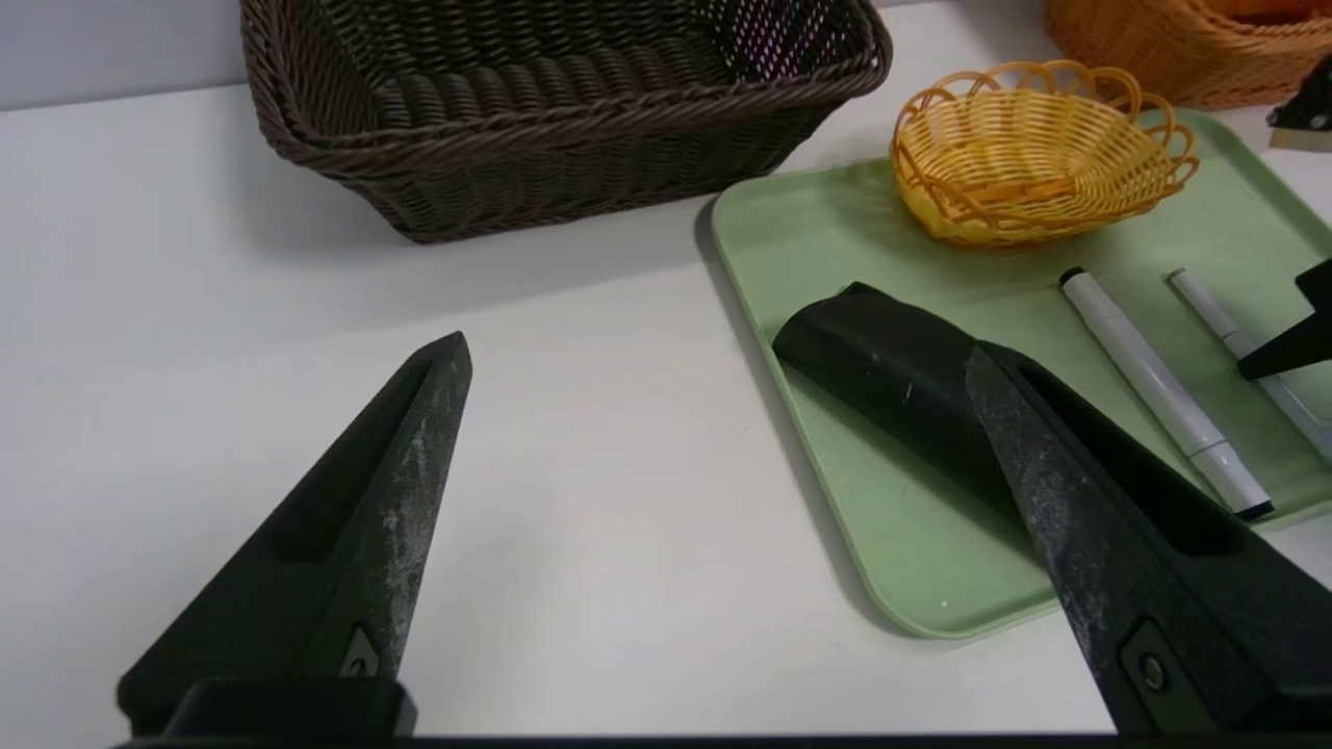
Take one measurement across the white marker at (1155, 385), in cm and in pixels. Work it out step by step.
Actual size ~ 15.0 cm
Opposite edges: (1065, 275), (1261, 515)
Size in the image = sqrt((1261 - 1065)**2 + (515 - 275)**2) = 310 px
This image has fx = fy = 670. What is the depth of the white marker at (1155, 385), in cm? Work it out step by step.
Distance = focal length * actual size / size in the image = 670 * 15.0 / 310 = 32.4 cm
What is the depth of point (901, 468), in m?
0.324
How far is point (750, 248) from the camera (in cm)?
38.4
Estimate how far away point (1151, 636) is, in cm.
7.7
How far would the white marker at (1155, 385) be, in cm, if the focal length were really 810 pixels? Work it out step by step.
Distance = focal length * actual size / size in the image = 810 * 15.0 / 310 = 39.2 cm
